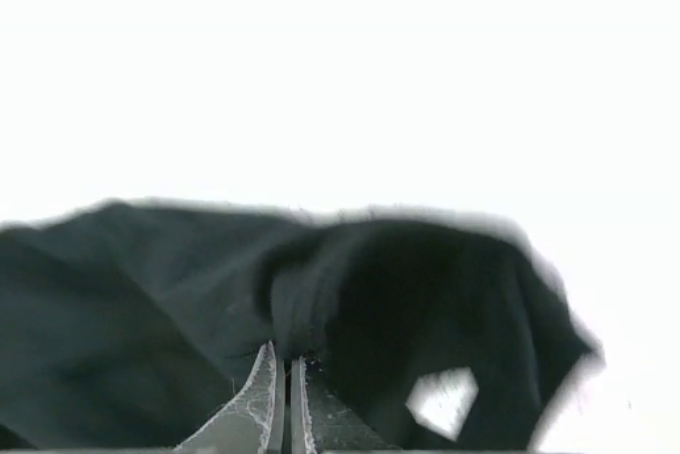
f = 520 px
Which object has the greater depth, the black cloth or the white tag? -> black cloth
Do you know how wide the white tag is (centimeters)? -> 2.6
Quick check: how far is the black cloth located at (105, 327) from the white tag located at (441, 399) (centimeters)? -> 19.1
